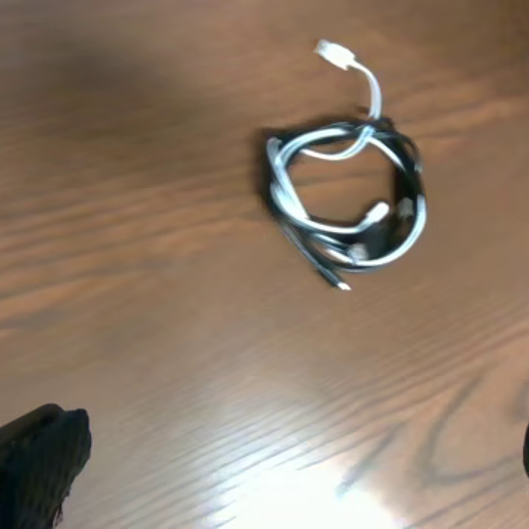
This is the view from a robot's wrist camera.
**What movement along the gripper's own three axes takes its tips to the small white plug @ <341, 58>? Roughly is fine.**
3 cm right, 5 cm up and 35 cm forward

